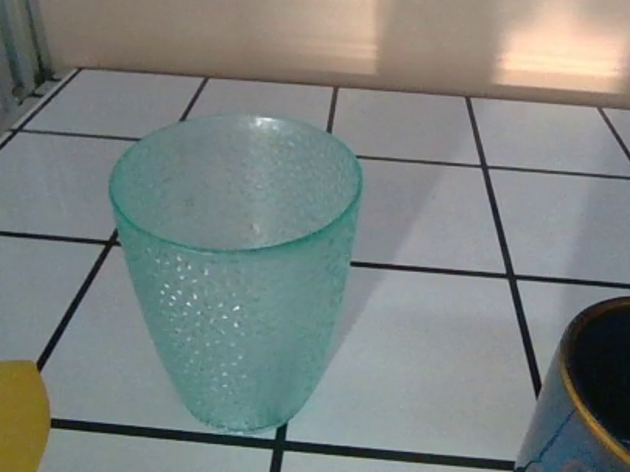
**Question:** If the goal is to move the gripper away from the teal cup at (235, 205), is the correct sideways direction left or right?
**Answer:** Right

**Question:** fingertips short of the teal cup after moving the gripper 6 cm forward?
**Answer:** Yep

